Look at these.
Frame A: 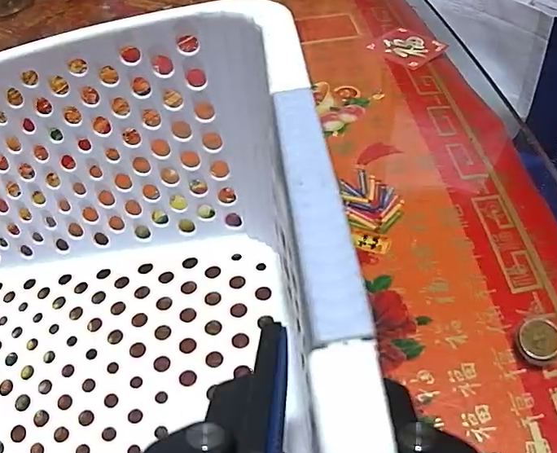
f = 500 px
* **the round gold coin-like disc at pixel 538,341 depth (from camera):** 198 mm
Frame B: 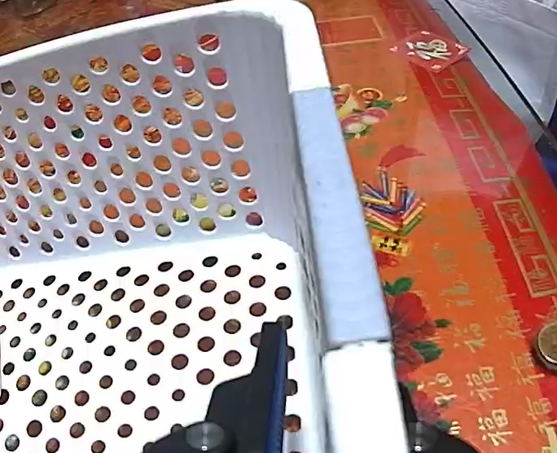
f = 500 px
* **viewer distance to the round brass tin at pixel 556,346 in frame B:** 193 mm
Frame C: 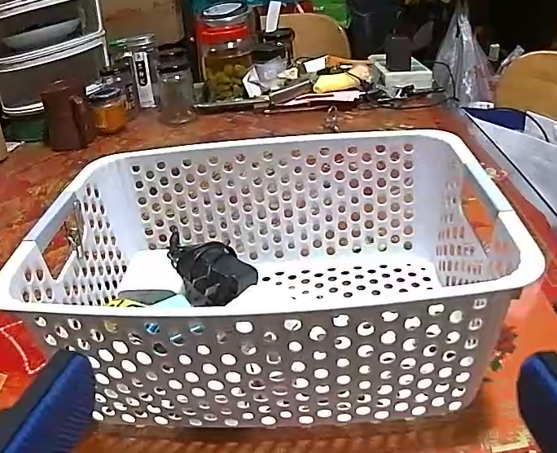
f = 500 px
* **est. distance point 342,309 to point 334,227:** 219 mm
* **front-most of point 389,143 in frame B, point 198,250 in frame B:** point 198,250 in frame B
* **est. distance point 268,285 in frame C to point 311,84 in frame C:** 541 mm
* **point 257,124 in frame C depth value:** 839 mm
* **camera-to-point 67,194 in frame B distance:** 230 mm
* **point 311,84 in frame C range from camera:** 878 mm
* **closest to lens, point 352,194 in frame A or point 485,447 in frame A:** point 485,447 in frame A
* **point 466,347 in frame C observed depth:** 254 mm
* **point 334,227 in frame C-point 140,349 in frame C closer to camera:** point 140,349 in frame C
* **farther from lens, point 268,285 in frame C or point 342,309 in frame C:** point 268,285 in frame C
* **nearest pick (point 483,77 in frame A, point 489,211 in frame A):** point 489,211 in frame A
